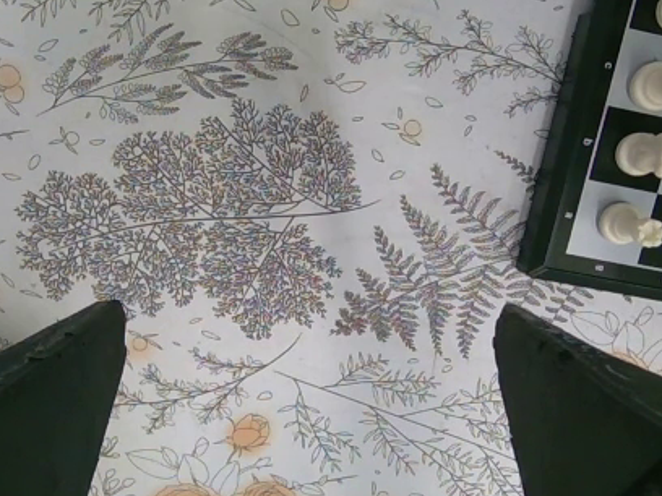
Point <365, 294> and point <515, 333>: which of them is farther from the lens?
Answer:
point <365, 294>
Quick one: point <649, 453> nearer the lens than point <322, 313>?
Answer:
Yes.
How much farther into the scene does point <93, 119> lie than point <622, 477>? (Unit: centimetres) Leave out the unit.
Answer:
18.0
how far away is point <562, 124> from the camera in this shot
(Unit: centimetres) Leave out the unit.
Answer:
26.9
